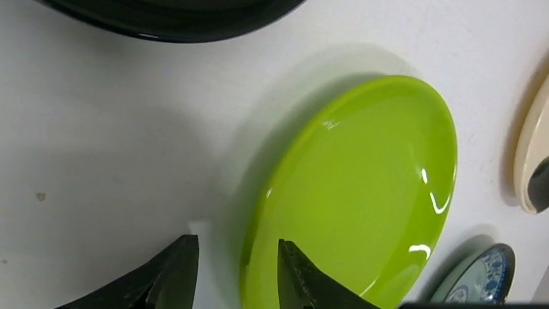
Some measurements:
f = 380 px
Vertical direction in the photo, the dark plate at (173, 4) to the lime green plate at (359, 190): down.
With respect to the fingertips, the dark plate at (173, 4) shows up on the left side of the frame.
To reach the dark plate at (173, 4), the lime green plate at (359, 190) would have to move horizontally in the image, toward the left.
versus the dark plate at (173, 4), the lime green plate at (359, 190) in camera depth: farther
